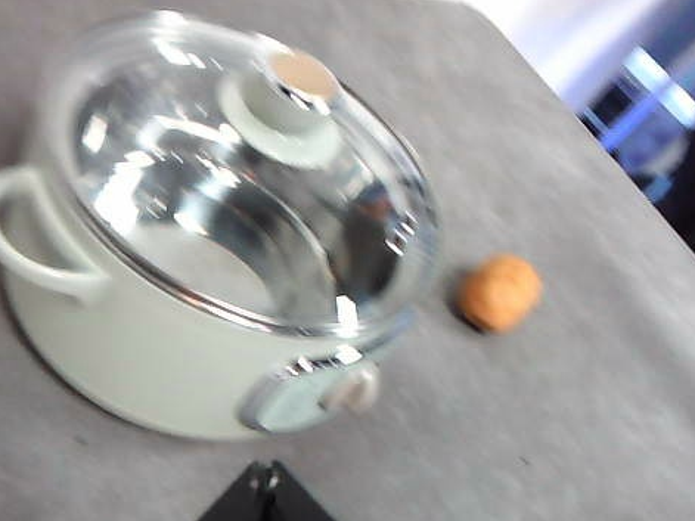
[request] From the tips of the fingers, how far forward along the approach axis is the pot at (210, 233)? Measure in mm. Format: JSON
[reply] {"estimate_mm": 394}
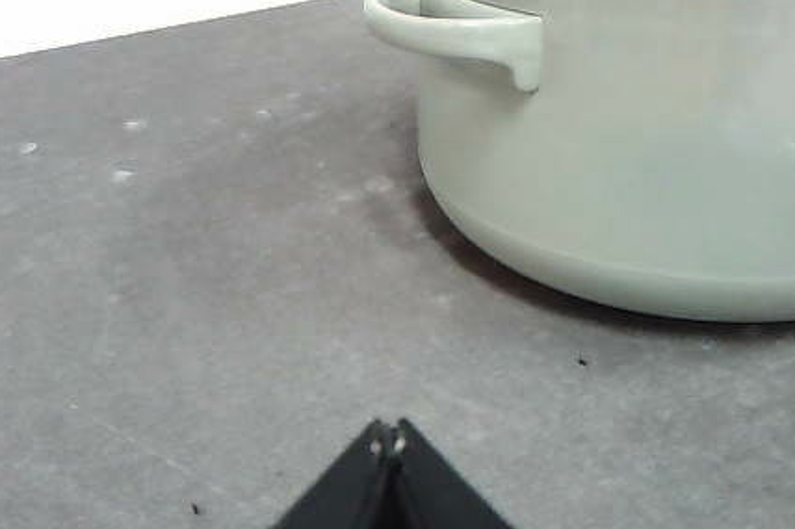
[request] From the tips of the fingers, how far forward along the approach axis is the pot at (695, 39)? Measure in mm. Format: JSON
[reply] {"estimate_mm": 144}
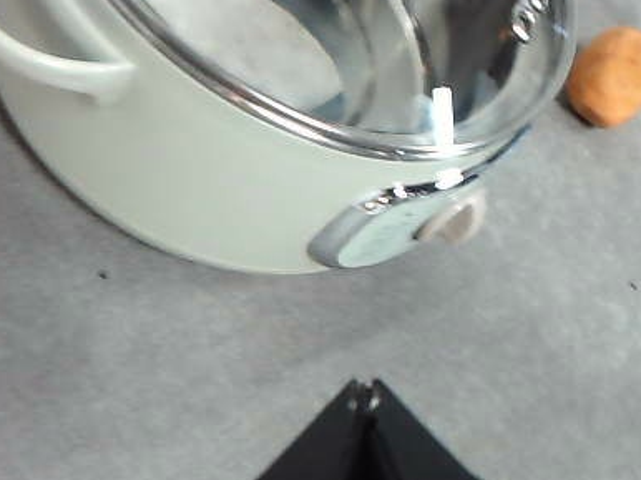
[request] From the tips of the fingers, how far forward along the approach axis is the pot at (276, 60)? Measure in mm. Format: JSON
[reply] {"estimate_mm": 323}
